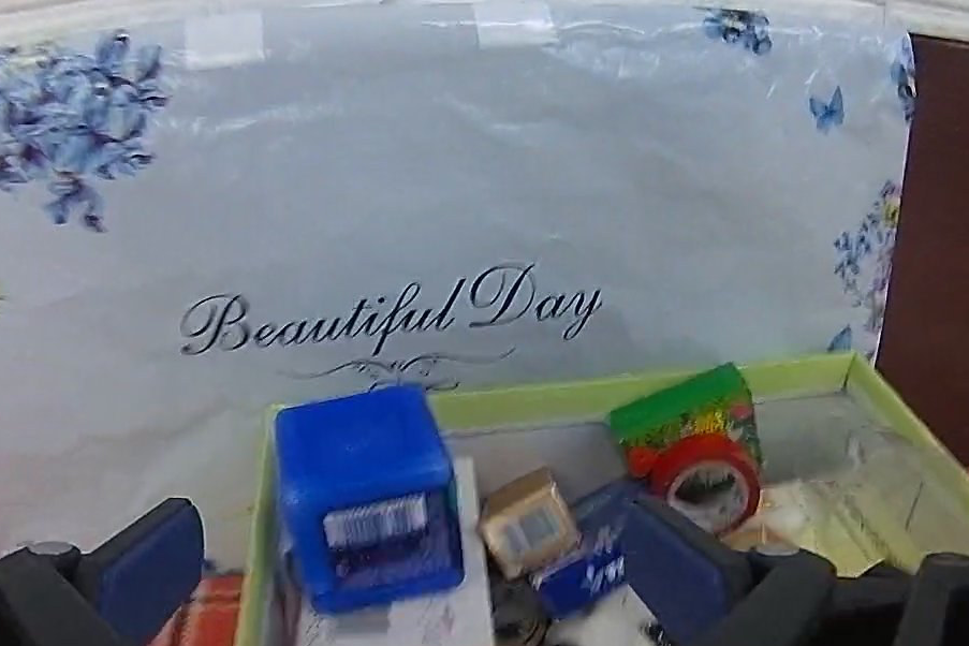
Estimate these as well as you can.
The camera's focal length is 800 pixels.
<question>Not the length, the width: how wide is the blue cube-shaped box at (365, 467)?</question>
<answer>5.4 cm</answer>
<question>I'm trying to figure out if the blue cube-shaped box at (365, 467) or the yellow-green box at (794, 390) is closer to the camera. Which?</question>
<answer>The blue cube-shaped box</answer>
